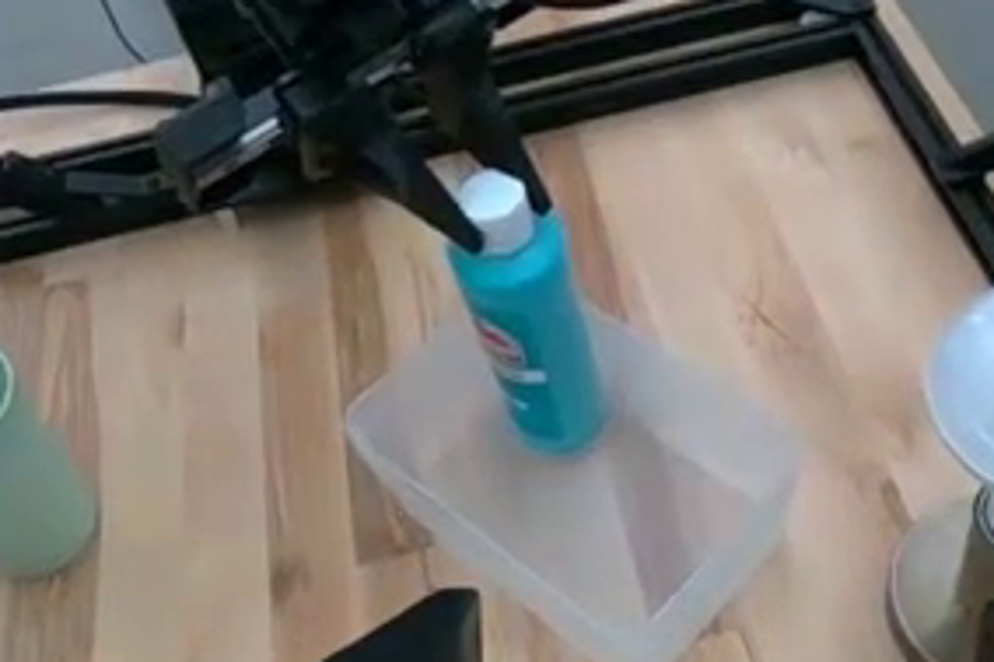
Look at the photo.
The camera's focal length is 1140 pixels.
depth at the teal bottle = 48 cm
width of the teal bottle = 4 cm
